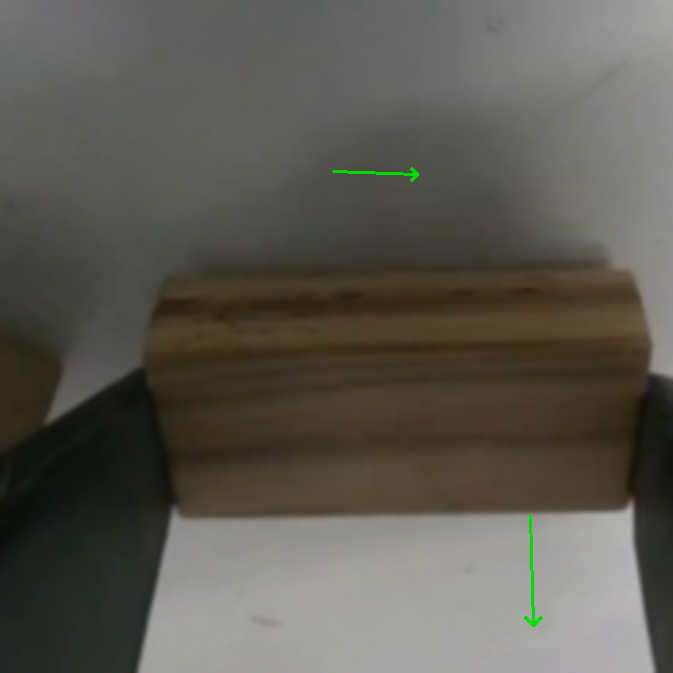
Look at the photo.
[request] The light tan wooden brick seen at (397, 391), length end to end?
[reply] approximately 5.9 cm
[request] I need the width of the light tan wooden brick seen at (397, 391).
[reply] approximately 3.1 cm
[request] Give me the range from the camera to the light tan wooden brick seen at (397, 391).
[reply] approximately 13.3 cm
